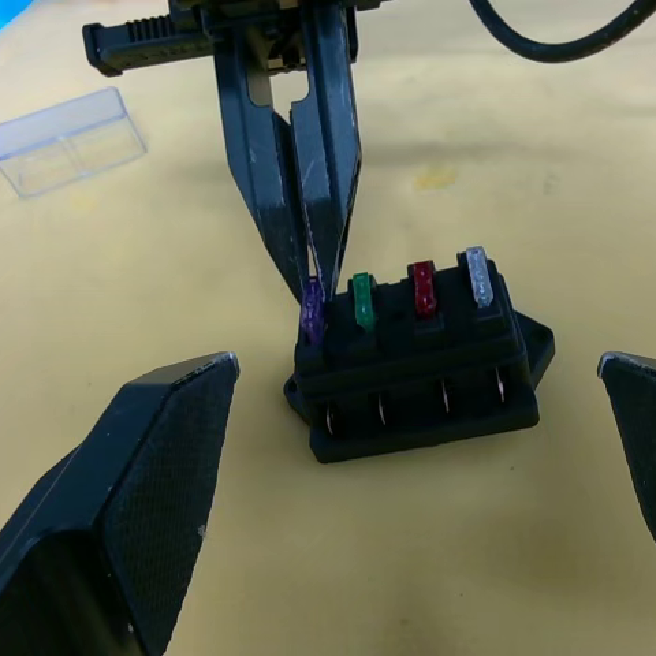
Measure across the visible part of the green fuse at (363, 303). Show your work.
Real span ≈ 1.6 cm
Edge pixels: (361, 273), (366, 330)
Span in the image = √((366 − 361)² + (330 − 273)²) = 57 px
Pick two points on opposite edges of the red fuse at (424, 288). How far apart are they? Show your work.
Real span ≈ 1.6 cm
Edge pixels: (422, 263), (427, 319)
Span in the image = √((427 − 422)² + (319 − 263)²) = 56 px
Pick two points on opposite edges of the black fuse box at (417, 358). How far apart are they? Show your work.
Real span ≈ 4.6 cm
Edge pixels: (403, 280), (434, 445)
Span in the image = √((434 − 403)² + (445 − 280)²) = 168 px
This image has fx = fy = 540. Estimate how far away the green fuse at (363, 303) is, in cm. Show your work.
Depth = focal length × real span ÷ span in the image = 540 × 1.6 ÷ 57 = 15.2 cm
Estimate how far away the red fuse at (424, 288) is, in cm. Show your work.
Depth = focal length × real span ÷ span in the image = 540 × 1.6 ÷ 56 = 15.4 cm
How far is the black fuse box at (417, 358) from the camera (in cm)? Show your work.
Depth = focal length × real span ÷ span in the image = 540 × 4.6 ÷ 168 = 14.8 cm
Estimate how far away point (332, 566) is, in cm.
13.3
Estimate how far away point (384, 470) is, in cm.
15.1
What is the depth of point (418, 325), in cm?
14.1
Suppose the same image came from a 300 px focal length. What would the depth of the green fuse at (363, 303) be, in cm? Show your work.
Depth = focal length × real span ÷ span in the image = 300 × 1.6 ÷ 57 = 8.4 cm
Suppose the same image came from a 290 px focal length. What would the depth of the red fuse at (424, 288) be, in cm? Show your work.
Depth = focal length × real span ÷ span in the image = 290 × 1.6 ÷ 56 = 8.3 cm
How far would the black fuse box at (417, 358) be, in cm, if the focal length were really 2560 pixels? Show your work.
Depth = focal length × real span ÷ span in the image = 2560 × 4.6 ÷ 168 = 70.1 cm
